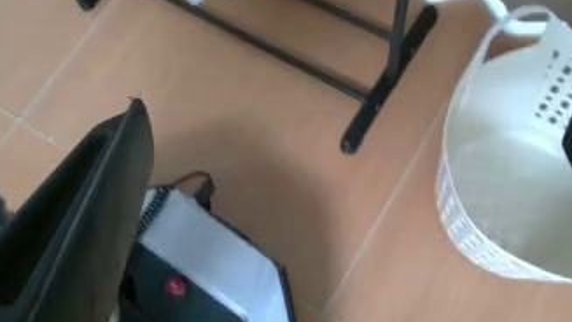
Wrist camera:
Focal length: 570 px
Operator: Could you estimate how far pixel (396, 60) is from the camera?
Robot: 115.3 centimeters
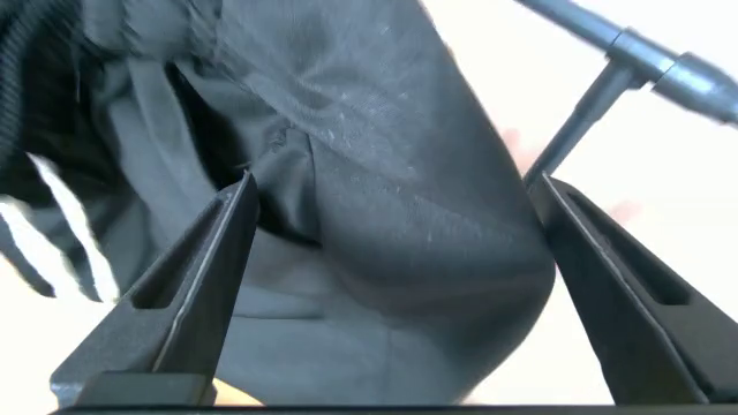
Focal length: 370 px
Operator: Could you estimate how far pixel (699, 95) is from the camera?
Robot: 24.7 centimeters
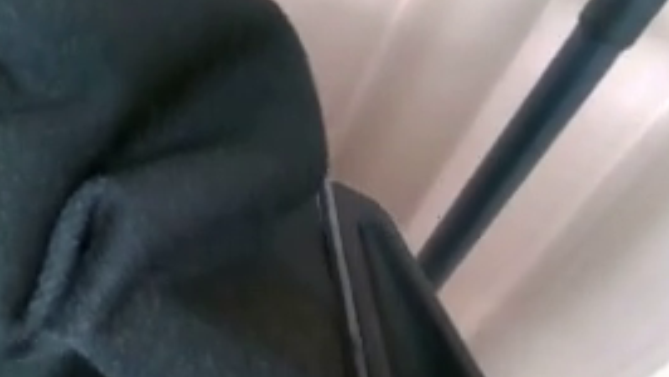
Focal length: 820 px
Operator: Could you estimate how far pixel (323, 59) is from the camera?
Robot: 73.3 centimeters
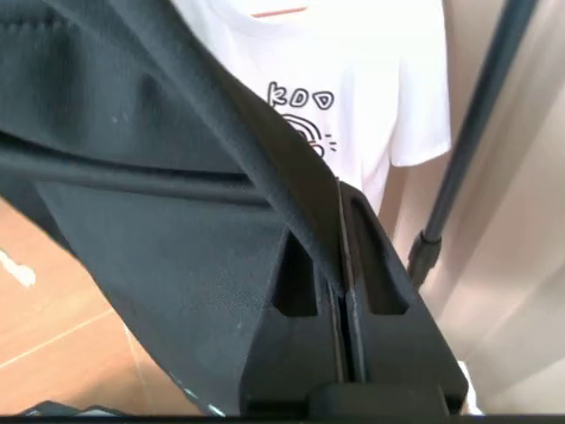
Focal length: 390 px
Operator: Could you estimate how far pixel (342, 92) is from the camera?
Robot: 57.3 centimeters
